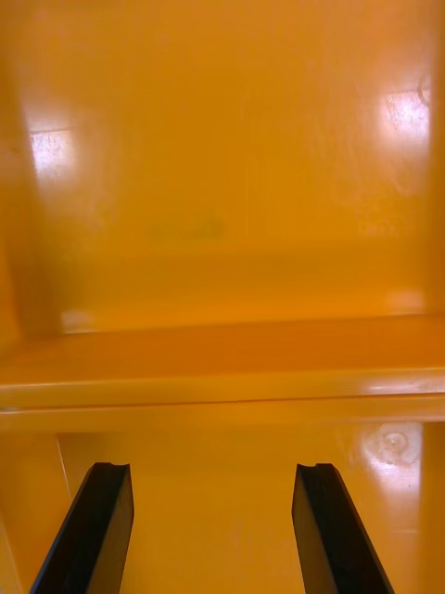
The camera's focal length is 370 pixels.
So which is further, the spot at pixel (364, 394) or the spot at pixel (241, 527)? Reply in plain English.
Probably the spot at pixel (241, 527).
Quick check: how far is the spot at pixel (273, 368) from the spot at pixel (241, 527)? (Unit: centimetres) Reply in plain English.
I get 18.0 centimetres.
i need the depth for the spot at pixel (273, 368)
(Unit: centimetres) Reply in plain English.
Depth: 19.3 centimetres.
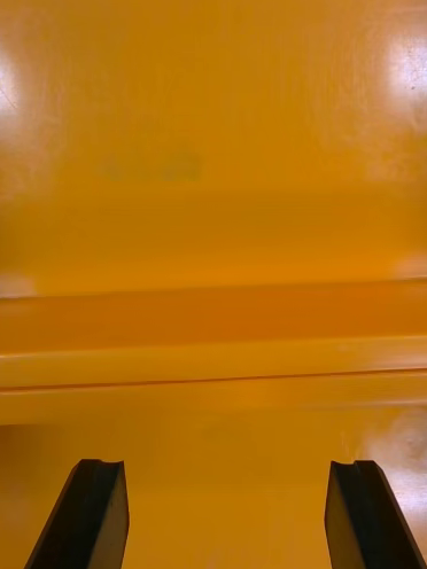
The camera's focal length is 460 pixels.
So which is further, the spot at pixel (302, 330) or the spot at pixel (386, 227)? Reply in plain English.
Probably the spot at pixel (386, 227).
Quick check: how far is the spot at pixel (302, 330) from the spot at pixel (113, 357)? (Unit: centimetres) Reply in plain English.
I get 7.9 centimetres.
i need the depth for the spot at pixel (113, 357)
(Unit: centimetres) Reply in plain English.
Depth: 18.7 centimetres.
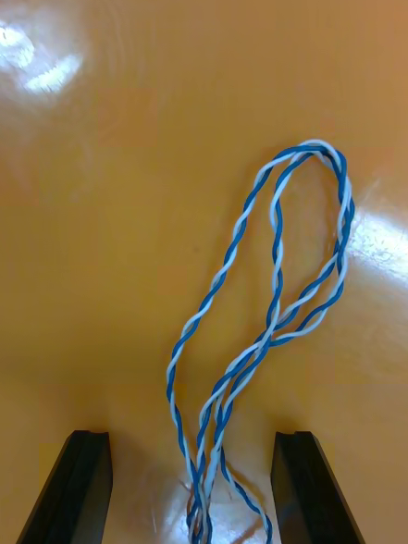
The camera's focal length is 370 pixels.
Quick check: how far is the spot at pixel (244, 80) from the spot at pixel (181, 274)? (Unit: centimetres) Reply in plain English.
I get 5.0 centimetres.
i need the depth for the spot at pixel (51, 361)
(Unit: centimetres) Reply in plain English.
Depth: 9.9 centimetres.
